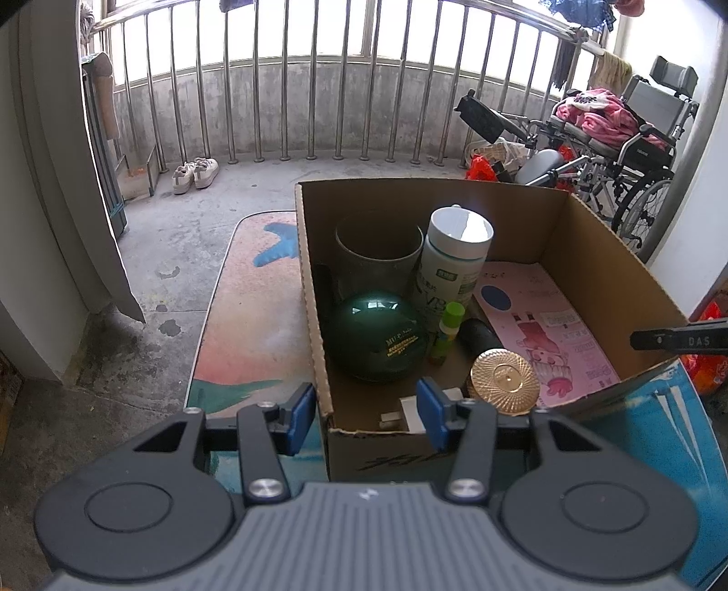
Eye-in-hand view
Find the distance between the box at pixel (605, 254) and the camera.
31.7 cm.

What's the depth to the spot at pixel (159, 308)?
94.5 cm.

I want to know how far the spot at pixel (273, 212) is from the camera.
45.1 cm.

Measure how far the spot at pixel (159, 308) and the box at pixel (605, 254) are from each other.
114.2 cm.

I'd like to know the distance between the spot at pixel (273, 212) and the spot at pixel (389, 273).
24.3 cm.

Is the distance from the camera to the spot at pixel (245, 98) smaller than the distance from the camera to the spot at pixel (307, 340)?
No.

